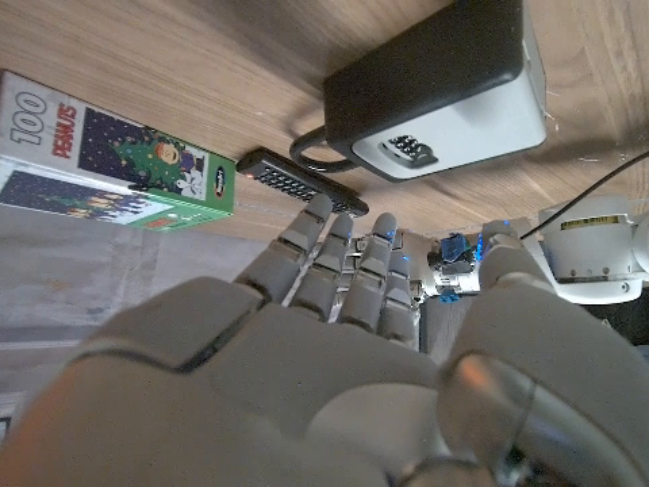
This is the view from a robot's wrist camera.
which one closer to camera, the spot at pixel (x=169, y=100) or the lock near (x=437, y=95)?
The lock near (x=437, y=95).

What's the distance to the remote near (x=295, y=181) from the camera position?
~33.2 cm.

Estimate the distance from the camera to the spot at pixel (x=523, y=76).
~13.1 cm.

Looking at this photo, would you say the spot at pixel (x=93, y=131) is nearer to the camera than the spot at pixel (x=252, y=22)?
No.

what is distance of the spot at pixel (x=43, y=248) to the camera
~57.2 cm.

Can you tell me whether the spot at pixel (x=25, y=250) or the spot at pixel (x=26, y=133) is closer to the camera?
The spot at pixel (x=26, y=133).

Give the 3D distance separating the remote near (x=295, y=181) and the lock near (x=437, y=95).
~20.2 cm.

